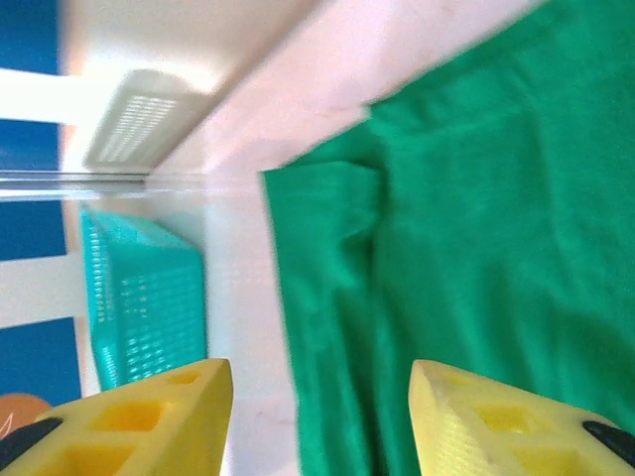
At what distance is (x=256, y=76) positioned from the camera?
1.035 ft

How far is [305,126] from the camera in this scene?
262 mm

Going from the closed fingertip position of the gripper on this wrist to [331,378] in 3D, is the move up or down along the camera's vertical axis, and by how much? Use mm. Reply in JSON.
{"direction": "down", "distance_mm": 51}

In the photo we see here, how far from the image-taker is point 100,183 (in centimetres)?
70.1

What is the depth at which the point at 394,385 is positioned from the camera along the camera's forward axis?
19.7 cm

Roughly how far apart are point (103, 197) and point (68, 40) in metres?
0.476

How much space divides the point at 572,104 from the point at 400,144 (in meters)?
0.071

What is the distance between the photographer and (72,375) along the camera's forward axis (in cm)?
67.0

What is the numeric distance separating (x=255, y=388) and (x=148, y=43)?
306 millimetres

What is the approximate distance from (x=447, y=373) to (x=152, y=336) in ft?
1.263

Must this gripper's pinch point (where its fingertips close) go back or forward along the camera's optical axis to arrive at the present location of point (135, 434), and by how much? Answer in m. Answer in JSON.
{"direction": "back", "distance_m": 0.034}

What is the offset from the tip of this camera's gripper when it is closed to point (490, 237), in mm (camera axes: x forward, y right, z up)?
(60, 68, 34)

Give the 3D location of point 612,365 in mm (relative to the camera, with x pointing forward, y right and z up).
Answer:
(122, 94, -40)

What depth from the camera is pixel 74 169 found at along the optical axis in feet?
2.104

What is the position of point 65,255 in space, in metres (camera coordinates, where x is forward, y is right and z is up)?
(0.681, -0.440, -0.030)

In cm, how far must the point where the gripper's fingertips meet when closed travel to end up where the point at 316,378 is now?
16.5

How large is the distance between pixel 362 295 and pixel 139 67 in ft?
0.929

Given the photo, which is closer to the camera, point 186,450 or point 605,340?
point 186,450

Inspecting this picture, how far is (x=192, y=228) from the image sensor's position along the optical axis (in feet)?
1.587

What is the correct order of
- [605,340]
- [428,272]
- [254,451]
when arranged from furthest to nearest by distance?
[254,451] > [428,272] > [605,340]

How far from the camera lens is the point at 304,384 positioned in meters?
0.266

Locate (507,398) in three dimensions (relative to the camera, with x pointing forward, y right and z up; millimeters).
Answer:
(71, 35, -30)

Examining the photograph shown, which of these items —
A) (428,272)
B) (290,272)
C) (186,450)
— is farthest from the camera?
(290,272)

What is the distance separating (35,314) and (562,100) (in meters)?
0.779

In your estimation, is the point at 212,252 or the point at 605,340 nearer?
the point at 605,340

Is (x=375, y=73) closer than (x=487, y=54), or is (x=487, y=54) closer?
(x=487, y=54)

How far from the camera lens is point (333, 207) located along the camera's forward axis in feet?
0.695
